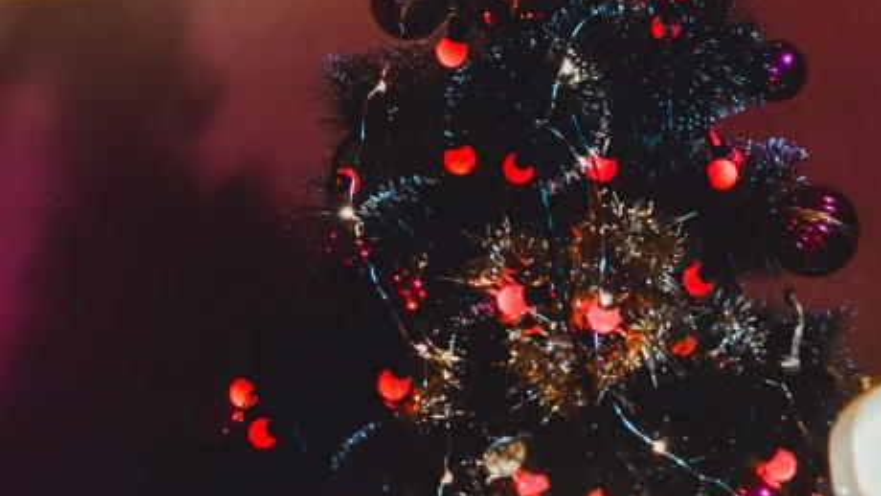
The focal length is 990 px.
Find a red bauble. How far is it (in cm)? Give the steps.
Position in the image: (814, 230)
Edges: (803, 276), (824, 184)
Size in the image = sqrt((824 - 803)^2 + (276 - 184)^2) = 94 px
True size ≈ 6.0 cm
Distance from the camera = focal length * true size / size in the image = 990 * 6.0 / 94 = 63.2 cm
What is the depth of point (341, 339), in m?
0.742
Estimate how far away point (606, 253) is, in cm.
63.5
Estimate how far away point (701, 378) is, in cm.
66.4
